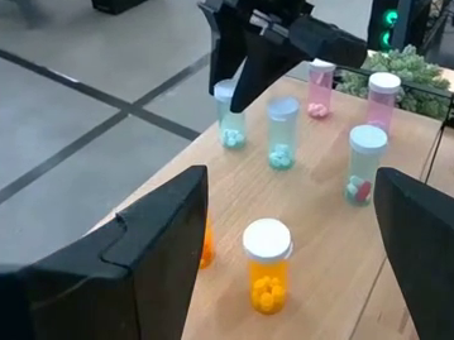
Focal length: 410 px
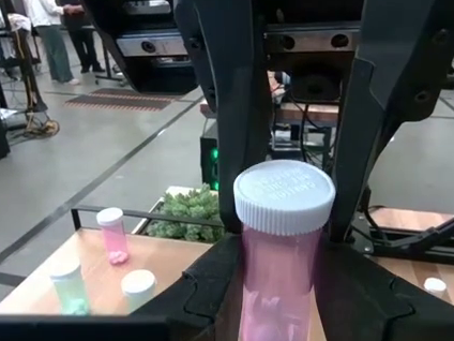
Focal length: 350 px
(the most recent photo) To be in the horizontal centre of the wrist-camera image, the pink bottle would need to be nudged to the right.
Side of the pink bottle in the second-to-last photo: right.
